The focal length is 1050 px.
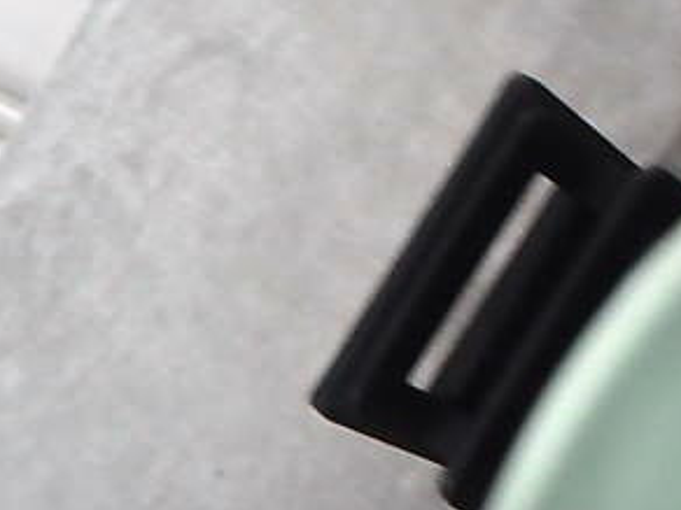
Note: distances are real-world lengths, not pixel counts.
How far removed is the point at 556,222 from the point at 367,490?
0.444ft

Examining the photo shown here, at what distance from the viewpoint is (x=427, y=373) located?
33.8 centimetres

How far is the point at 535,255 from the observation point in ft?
1.050

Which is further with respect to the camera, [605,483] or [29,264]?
[29,264]

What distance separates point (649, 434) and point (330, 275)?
1.051ft

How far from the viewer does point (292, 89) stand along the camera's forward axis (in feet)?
1.703

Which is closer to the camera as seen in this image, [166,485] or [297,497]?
[297,497]

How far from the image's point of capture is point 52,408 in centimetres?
56.3

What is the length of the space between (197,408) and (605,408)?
0.374 meters

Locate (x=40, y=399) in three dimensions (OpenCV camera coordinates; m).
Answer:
(-0.153, 0.076, 0.574)

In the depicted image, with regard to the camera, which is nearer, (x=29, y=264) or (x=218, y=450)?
(x=218, y=450)

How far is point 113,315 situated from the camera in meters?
0.556

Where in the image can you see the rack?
(479, 301)

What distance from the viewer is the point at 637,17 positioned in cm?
38.3

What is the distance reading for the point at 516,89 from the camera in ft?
0.976

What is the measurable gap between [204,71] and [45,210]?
0.448ft

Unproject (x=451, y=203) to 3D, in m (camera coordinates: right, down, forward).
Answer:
(0.031, -0.015, 0.295)

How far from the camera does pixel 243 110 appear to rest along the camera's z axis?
541 millimetres
